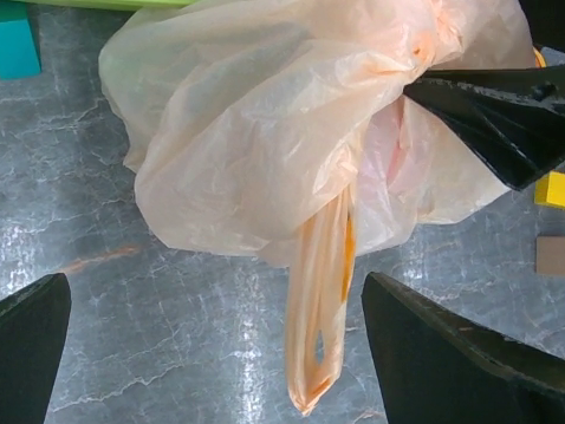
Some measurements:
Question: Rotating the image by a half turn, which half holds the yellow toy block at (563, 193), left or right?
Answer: Left.

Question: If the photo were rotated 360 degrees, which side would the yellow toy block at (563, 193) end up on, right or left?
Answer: Right.

